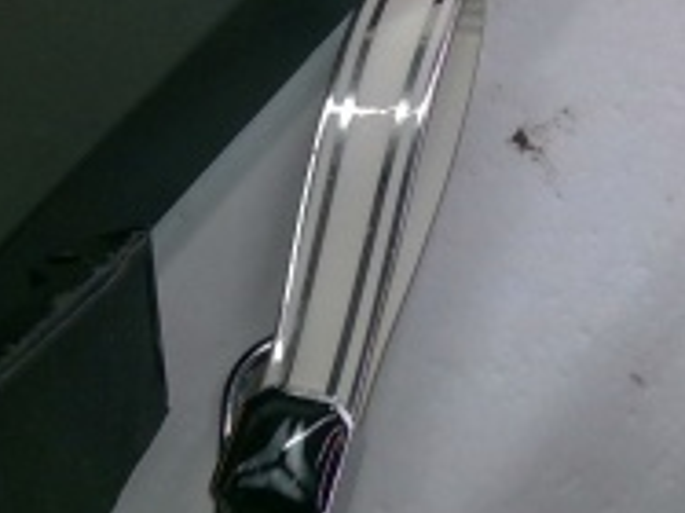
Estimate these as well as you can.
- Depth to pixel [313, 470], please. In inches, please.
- Looks like 4.1 inches.
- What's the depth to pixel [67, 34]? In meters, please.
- Somewhere near 0.147 meters.
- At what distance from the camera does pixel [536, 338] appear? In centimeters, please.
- Estimated at 12.6 centimeters.
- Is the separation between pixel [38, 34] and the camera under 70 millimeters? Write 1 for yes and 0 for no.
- 0
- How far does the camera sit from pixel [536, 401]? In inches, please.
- I'd estimate 4.9 inches.
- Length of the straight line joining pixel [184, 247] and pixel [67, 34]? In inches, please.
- About 1.9 inches, straight-line.
